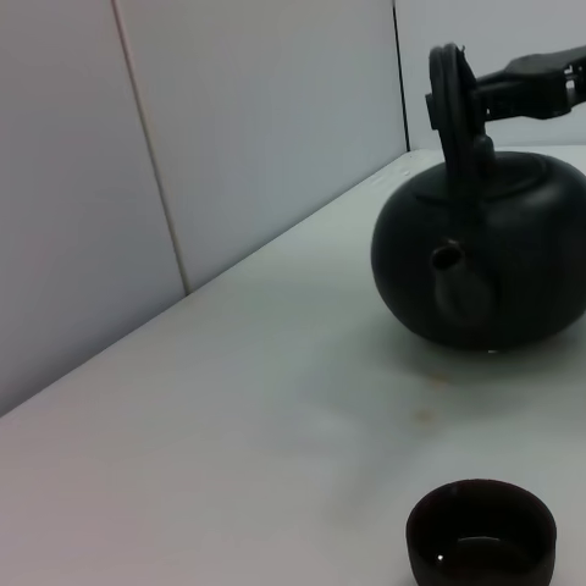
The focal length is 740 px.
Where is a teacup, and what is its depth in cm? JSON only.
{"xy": [482, 534], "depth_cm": 28.2}
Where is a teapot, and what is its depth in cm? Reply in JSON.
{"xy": [493, 249], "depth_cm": 36.2}
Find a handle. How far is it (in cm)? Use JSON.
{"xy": [458, 122], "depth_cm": 36.3}
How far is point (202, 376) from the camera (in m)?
0.440
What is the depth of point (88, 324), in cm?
48.7
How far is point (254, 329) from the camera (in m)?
0.490
